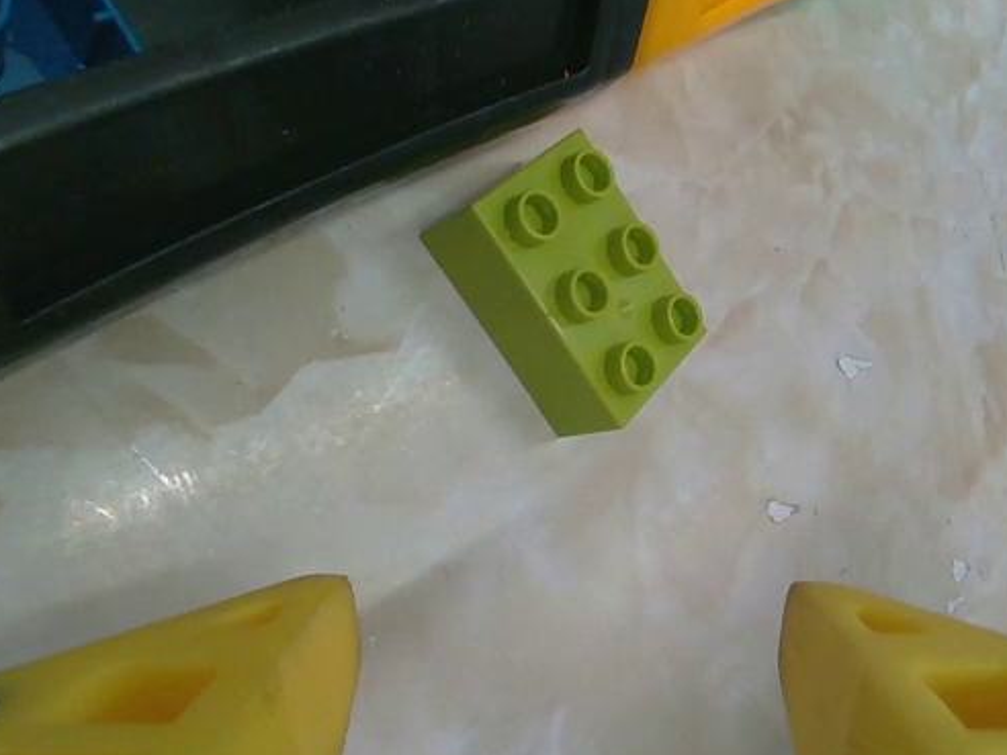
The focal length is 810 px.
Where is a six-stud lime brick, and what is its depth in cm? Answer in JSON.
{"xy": [551, 258], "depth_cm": 14.3}
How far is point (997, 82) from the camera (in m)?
0.325
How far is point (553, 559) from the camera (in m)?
0.153
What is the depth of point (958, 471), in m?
0.247
